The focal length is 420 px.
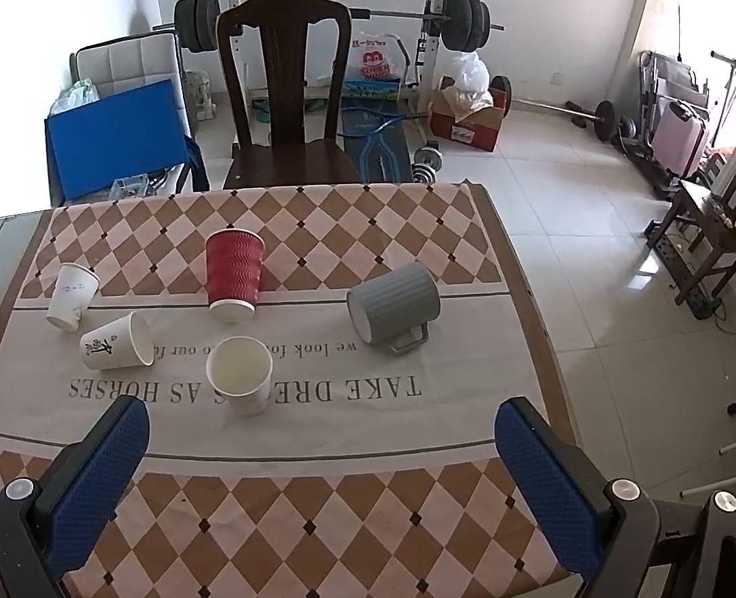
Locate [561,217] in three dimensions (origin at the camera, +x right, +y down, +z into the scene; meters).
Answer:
(0.983, -0.397, 1.921)

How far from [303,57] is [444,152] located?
3.725 ft

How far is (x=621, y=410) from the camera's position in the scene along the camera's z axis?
52.14 inches

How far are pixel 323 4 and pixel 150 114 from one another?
2.153 feet

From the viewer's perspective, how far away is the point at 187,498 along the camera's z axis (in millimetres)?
428

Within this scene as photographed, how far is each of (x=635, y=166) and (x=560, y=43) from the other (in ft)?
3.19

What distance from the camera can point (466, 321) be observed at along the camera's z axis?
61.6cm

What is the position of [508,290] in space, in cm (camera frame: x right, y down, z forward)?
(23.1, -1.3, 66.0)

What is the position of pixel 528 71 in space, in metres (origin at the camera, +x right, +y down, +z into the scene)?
(1.121, -1.489, 2.351)

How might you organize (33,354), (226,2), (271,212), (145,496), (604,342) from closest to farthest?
(145,496)
(33,354)
(271,212)
(604,342)
(226,2)

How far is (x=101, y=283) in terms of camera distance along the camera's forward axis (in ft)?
1.94

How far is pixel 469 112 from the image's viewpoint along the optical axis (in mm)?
2001

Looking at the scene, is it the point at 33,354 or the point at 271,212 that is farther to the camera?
the point at 271,212

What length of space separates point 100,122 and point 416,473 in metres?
1.31

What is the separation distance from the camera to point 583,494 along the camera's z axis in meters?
0.07

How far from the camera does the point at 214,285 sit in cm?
54.2

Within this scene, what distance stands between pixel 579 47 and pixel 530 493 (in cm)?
305.3

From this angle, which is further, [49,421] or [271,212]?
[271,212]

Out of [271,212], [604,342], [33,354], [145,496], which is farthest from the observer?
[604,342]

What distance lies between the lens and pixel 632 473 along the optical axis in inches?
46.21

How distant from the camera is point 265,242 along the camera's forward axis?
26.49 inches

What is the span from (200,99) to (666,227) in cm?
274.9

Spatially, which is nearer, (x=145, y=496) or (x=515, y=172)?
(x=145, y=496)
